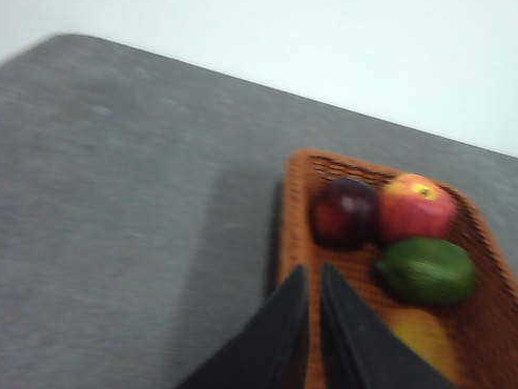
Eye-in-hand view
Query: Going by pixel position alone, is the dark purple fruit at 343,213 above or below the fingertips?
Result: Above.
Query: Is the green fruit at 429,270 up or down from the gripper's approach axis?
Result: down
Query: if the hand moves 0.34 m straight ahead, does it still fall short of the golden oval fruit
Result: No.
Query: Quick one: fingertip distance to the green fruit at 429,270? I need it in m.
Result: 0.275
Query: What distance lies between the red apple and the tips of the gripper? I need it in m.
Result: 0.308
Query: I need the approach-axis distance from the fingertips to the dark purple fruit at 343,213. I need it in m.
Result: 0.260
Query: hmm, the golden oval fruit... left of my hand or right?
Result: right
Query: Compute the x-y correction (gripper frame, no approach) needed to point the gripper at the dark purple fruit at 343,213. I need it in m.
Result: right 0.023, down 0.111
